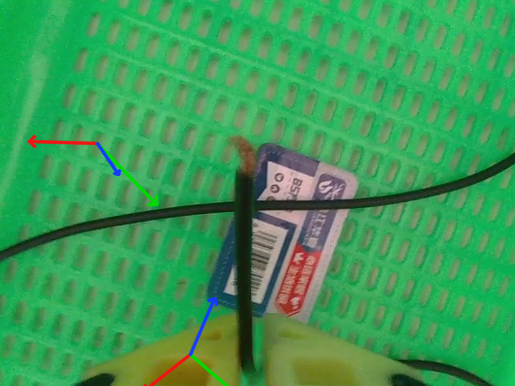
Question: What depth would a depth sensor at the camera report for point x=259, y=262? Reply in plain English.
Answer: That's 4.9 inches.

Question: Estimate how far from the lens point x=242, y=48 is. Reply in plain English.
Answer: It's roughly 4.8 inches from the lens.

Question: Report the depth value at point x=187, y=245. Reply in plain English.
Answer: 4.9 inches.

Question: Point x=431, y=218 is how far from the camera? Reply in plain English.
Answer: It's 5.1 inches away.

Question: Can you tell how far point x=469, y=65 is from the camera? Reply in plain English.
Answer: I'd say 5.1 inches.

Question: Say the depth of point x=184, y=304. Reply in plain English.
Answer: Close to 4.9 inches.

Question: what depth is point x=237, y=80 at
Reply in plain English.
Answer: Around 4.8 inches.

